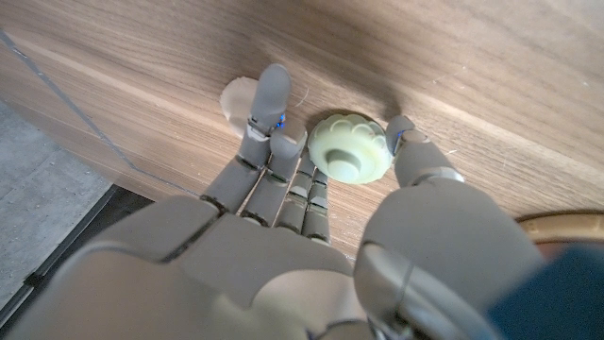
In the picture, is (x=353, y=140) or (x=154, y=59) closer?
(x=353, y=140)

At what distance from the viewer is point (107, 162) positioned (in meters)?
0.47

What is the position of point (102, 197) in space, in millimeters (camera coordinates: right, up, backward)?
(-630, -58, -654)

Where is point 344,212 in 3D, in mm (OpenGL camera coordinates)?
(51, -41, -273)

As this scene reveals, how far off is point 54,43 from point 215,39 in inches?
7.41

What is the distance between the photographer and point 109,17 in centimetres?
15.3

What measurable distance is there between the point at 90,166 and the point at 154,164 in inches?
13.98

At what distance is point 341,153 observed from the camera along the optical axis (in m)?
0.14

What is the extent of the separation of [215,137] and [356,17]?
0.600ft

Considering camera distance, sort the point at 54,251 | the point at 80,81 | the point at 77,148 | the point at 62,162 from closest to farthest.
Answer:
the point at 80,81 → the point at 77,148 → the point at 62,162 → the point at 54,251

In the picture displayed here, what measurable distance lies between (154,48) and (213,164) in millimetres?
150

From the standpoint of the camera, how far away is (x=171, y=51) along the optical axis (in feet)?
0.52

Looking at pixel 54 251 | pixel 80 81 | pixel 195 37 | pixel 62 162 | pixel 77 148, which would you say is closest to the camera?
pixel 195 37

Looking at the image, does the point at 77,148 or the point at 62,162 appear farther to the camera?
the point at 62,162

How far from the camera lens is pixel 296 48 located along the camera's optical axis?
125 millimetres

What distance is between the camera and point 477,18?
0.09 m

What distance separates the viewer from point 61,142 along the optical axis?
18.08 inches

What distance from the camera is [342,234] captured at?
1.112 ft

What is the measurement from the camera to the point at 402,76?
0.386ft

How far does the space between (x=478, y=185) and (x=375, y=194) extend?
84 millimetres

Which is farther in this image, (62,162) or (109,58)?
(62,162)

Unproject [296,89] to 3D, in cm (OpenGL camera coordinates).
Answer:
(-0.6, 5.7, -14.8)

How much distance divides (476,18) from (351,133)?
0.07 m
